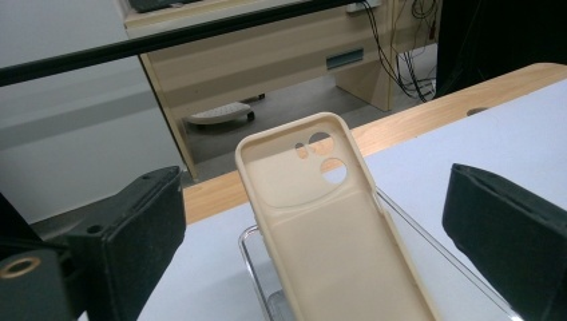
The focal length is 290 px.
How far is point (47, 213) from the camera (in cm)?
127.3
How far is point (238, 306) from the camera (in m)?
0.232
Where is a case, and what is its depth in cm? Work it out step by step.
Location: (349, 280)
Opposite edges: (272, 260), (381, 209)
Span in pixels = √((381 - 272)² + (260 - 209)²) = 120 px
True span ≈ 7.9 cm
Distance = focal length · true span / span in pixels = 290 · 7.9 / 120 = 19.1 cm
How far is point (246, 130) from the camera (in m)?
1.820
